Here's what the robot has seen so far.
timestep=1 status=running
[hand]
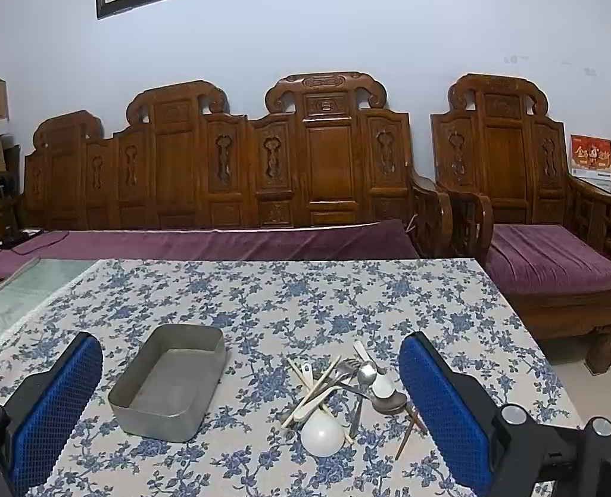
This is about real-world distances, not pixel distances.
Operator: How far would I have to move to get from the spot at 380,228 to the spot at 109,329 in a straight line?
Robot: 1.079 metres
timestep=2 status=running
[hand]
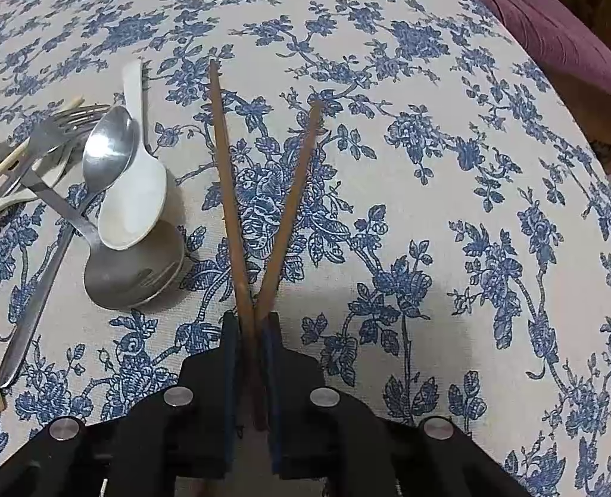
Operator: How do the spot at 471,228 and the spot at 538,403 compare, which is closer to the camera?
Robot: the spot at 538,403
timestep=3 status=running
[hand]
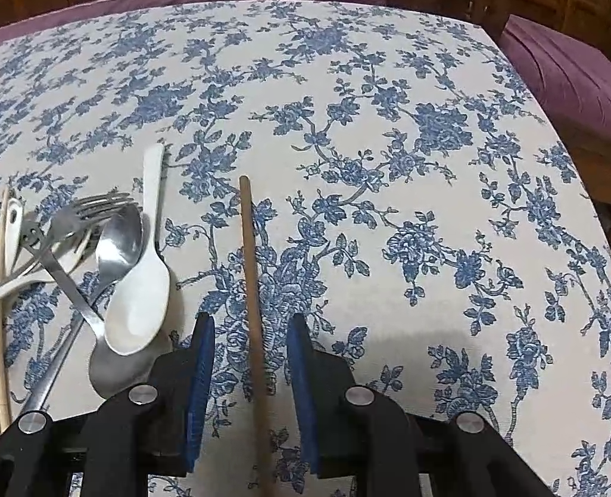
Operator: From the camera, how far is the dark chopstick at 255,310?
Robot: 0.172 metres
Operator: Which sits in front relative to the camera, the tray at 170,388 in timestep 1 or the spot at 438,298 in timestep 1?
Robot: the tray at 170,388 in timestep 1
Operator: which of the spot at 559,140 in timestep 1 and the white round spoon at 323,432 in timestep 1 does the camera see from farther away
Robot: the spot at 559,140 in timestep 1
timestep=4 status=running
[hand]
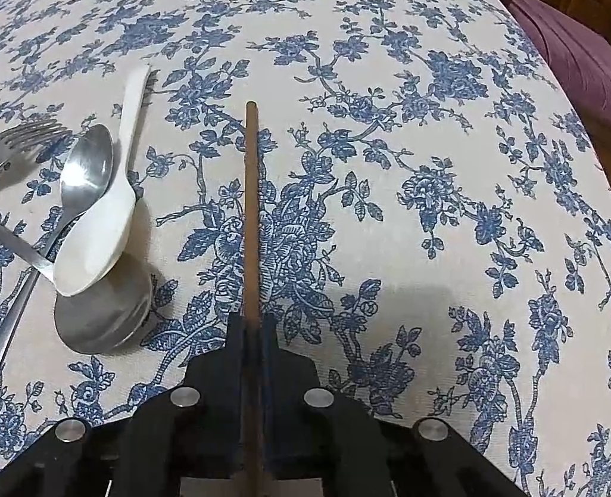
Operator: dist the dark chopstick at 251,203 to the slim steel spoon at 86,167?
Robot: 0.077 metres
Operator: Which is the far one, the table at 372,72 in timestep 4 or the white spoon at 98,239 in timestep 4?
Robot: the table
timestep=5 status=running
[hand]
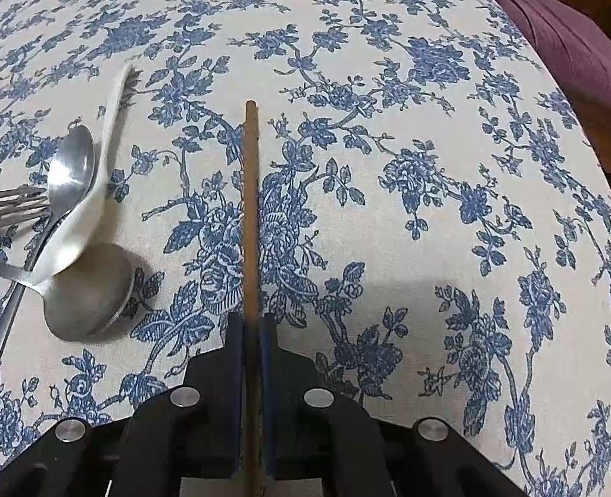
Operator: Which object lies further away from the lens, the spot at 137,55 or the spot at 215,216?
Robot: the spot at 137,55
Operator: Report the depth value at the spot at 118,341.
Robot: 0.122 metres
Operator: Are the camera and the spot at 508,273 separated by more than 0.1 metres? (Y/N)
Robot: Y
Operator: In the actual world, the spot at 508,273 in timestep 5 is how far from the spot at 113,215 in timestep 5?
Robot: 0.182 metres
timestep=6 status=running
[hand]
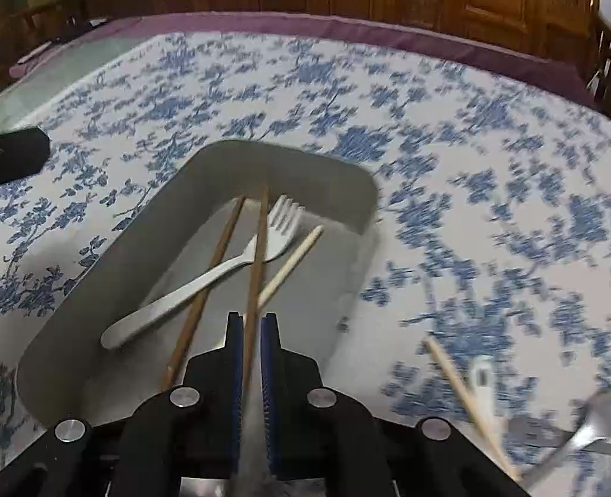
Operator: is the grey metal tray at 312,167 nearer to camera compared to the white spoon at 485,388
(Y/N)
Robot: N
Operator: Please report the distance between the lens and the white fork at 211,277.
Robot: 0.218 metres
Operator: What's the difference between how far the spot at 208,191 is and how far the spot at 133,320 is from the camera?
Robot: 0.062 metres
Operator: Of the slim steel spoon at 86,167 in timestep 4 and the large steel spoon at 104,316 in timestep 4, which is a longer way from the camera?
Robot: the slim steel spoon
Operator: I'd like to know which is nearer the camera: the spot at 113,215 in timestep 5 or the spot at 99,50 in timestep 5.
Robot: the spot at 113,215 in timestep 5
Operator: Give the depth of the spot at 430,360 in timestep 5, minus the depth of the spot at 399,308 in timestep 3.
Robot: -0.045 metres
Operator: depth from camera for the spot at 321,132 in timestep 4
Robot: 0.182 metres
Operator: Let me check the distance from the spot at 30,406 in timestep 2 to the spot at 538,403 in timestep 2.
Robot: 0.207 metres
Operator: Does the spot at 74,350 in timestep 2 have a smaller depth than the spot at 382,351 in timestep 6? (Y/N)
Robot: Y
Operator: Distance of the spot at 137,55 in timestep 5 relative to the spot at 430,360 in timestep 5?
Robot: 0.250 metres
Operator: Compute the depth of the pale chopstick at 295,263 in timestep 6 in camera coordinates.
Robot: 0.231 metres
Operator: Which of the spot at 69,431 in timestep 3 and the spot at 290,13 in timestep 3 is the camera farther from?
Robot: the spot at 290,13 in timestep 3
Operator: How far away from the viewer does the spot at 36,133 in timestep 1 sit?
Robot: 1.639 metres
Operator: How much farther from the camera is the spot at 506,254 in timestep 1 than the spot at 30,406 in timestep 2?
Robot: 0.987 metres
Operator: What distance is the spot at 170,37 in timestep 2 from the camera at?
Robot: 0.226 metres
